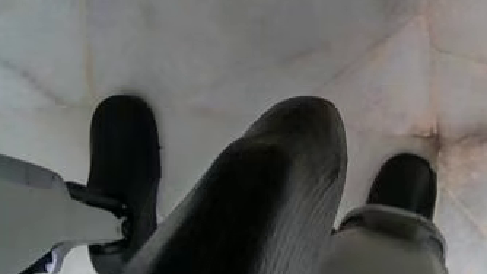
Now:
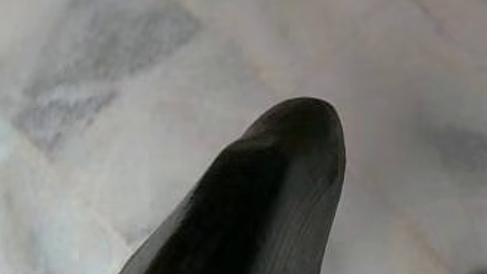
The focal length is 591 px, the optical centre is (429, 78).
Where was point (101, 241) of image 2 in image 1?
hidden
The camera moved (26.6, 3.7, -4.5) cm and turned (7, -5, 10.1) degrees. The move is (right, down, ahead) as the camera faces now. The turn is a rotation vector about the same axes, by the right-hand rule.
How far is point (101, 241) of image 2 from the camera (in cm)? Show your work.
In image 1: hidden, so can't triangulate
Depth by eye ≈ 68.2 cm
